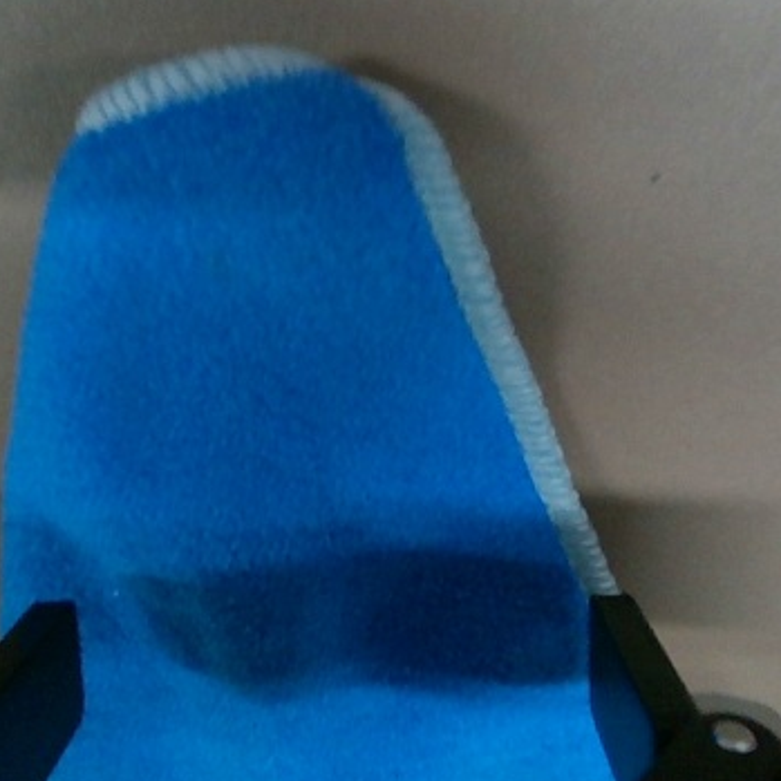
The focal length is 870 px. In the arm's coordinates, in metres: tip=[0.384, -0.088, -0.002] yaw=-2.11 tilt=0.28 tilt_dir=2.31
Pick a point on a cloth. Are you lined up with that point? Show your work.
Cloth: pixel (253, 495)
Spot straight below the gripper: (337, 609)
Offset right in the picture ≈ -0.011 m
Offset up in the picture ≈ 0.033 m
Picture right, in the arm's axes = (cos(yaw), sin(yaw)) = (cos(-2.11), sin(-2.11)) = (-0.513, -0.858)
Picture up, in the arm's axes = (-sin(yaw), cos(yaw)) = (0.858, -0.513)
Move = offset right × picture right + offset up × picture up = -0.011 × (-0.513, -0.858) + 0.033 × (0.858, -0.513) = (0.034, -0.007) m
New position = tip + move = (0.384, -0.088) + (0.034, -0.007) = (0.418, -0.095) m
Length of the move = √(0.034² + (-0.007)²) = 0.035 m
Lined up (within 0.02 m)? 0.035 ≥ 0.02, so no
